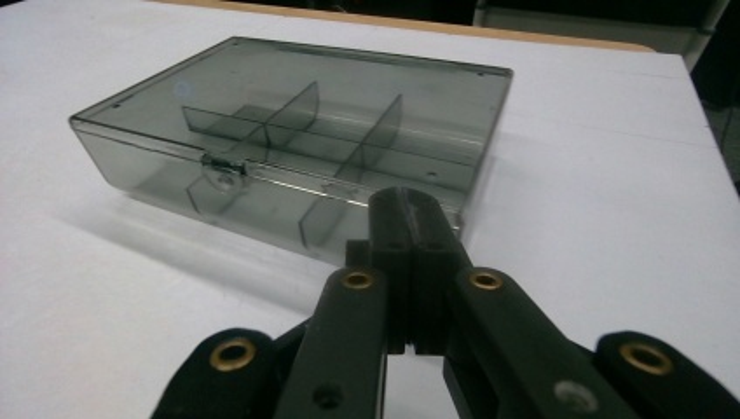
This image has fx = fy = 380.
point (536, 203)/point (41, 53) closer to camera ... point (536, 203)
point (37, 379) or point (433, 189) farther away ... point (433, 189)
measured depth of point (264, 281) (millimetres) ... 163
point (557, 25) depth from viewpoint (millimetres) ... 1411
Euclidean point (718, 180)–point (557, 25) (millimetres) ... 1467
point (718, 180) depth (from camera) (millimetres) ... 212
